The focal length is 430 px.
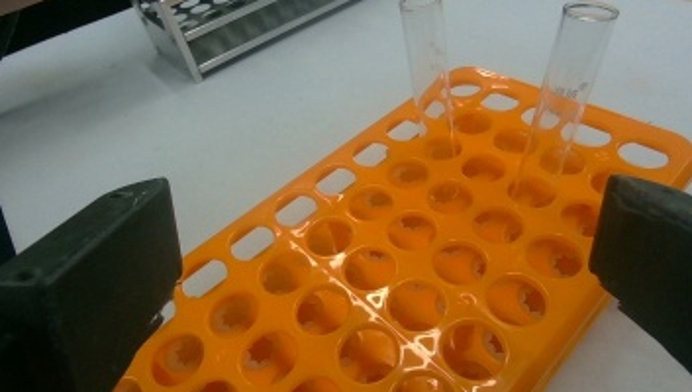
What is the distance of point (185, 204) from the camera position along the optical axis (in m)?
0.268

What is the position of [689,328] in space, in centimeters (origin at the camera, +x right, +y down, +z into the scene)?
(5.6, 2.2, 6.8)

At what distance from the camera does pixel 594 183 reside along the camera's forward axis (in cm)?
16.7

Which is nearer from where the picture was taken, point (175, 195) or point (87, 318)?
point (87, 318)

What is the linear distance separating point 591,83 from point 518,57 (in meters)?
0.212

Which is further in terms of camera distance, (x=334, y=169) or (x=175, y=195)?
(x=175, y=195)

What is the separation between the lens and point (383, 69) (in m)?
0.343

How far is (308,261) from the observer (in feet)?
0.523

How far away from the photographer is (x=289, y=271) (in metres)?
0.163

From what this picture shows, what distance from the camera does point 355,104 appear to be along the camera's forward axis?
31.4 centimetres

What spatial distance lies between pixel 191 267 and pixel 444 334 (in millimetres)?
99

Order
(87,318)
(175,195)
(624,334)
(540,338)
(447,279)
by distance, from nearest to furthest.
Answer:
1. (87,318)
2. (540,338)
3. (447,279)
4. (624,334)
5. (175,195)

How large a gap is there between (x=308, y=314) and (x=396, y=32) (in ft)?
1.008

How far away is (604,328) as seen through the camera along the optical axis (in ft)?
0.573

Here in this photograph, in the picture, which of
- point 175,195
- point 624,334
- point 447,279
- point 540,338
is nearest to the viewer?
point 540,338

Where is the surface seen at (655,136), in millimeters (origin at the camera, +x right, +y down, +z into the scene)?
(129, -25, 174)

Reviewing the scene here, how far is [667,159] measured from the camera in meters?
0.166

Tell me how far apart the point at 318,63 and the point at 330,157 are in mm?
193

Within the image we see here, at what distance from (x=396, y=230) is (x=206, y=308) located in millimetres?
76

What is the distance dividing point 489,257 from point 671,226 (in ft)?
0.264

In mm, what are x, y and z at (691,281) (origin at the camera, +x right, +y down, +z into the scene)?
(55, 14, 67)

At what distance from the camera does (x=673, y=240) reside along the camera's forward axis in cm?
6.9

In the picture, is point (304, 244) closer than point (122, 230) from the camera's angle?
No
